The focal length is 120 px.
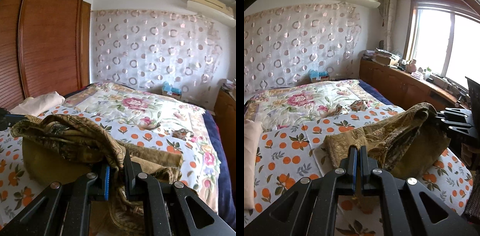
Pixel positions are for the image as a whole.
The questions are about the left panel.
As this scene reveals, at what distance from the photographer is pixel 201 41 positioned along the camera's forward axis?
1.192m

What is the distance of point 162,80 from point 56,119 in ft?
6.424

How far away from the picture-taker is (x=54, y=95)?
44.0 centimetres

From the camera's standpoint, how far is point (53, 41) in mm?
767

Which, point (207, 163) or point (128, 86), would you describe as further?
point (128, 86)

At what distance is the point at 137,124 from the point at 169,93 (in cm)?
108.9

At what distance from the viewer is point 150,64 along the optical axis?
174.4 centimetres

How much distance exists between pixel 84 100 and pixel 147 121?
0.619 m

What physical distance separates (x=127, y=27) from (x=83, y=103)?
4.938ft

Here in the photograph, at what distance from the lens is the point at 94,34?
1.790 metres

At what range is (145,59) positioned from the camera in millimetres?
1739

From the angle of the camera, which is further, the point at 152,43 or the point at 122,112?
the point at 152,43

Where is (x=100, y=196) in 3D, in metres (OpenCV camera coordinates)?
(-0.012, 0.051, 0.066)

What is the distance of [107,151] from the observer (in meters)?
0.106

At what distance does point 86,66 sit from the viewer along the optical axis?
2.114 metres

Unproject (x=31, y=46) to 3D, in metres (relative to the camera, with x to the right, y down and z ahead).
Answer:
(-0.637, -0.539, 0.595)

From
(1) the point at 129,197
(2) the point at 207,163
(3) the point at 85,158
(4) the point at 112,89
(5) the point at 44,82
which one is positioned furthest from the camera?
(4) the point at 112,89

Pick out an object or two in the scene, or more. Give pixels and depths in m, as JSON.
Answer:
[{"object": "cloth", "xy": [78, 138], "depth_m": 0.118}]
